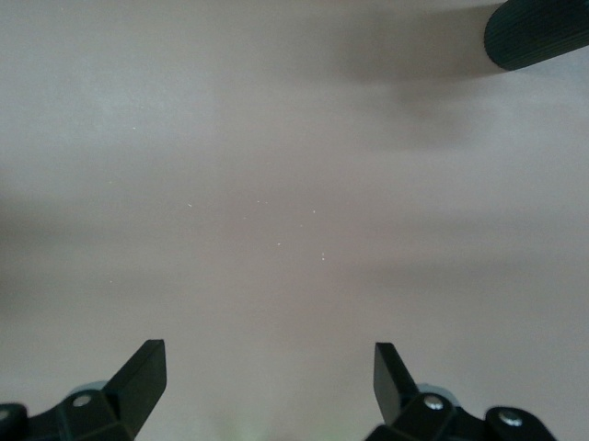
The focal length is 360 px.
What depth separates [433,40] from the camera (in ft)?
1.71

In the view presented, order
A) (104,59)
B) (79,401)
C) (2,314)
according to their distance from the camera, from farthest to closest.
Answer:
(2,314) > (104,59) > (79,401)

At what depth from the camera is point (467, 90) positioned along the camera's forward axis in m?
0.54

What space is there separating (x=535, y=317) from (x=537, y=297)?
3.8 cm

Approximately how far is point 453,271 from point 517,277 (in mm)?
113

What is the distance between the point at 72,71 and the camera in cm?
53.0

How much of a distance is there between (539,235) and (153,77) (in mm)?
666

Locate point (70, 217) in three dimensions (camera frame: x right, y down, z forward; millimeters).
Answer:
(-371, -8, 578)

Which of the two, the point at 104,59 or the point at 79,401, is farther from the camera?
the point at 104,59

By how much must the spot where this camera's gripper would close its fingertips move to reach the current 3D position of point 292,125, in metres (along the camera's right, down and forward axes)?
(0.004, -0.208, 0.384)

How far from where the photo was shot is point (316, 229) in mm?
583

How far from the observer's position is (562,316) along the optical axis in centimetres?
61.7

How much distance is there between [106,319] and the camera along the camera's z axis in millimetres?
618

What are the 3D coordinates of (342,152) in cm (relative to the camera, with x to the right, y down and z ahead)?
(7.2, -10.9, 55.6)

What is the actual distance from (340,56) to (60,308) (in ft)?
2.05

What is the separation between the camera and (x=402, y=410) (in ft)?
0.37

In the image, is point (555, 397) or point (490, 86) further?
point (555, 397)

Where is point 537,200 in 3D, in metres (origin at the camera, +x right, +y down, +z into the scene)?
(0.391, -0.034, 0.573)

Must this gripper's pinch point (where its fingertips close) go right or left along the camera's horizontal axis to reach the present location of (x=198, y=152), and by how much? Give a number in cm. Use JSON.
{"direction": "left", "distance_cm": 14.3}

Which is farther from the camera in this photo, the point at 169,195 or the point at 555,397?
the point at 555,397

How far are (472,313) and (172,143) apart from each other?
577 mm

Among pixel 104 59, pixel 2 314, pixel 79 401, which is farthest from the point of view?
pixel 2 314

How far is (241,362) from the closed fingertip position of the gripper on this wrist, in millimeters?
519

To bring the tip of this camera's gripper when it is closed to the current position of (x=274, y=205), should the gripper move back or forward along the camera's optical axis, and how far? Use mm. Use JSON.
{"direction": "forward", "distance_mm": 411}

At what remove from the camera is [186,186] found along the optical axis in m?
0.57

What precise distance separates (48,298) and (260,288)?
1.212ft

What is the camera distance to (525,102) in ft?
1.77
